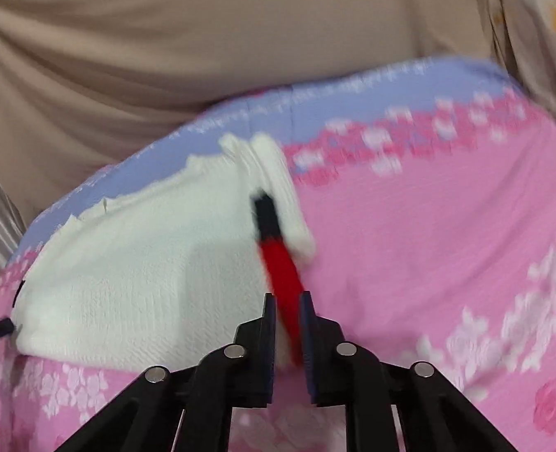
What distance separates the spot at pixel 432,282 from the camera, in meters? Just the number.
0.131
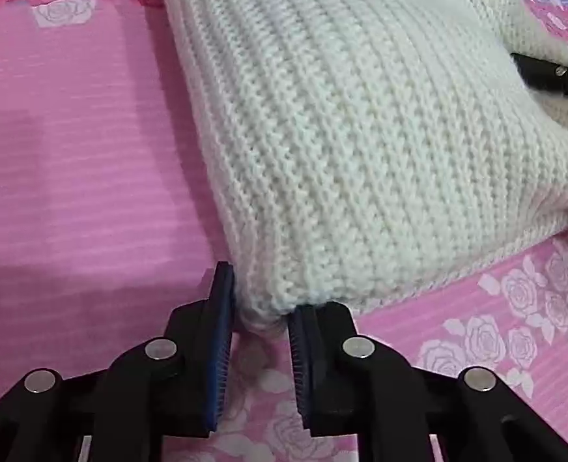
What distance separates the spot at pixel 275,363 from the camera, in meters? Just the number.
0.122
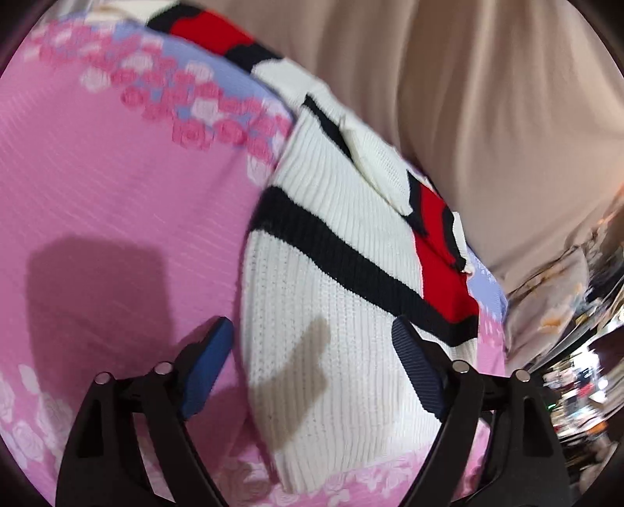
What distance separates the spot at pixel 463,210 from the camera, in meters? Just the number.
0.551
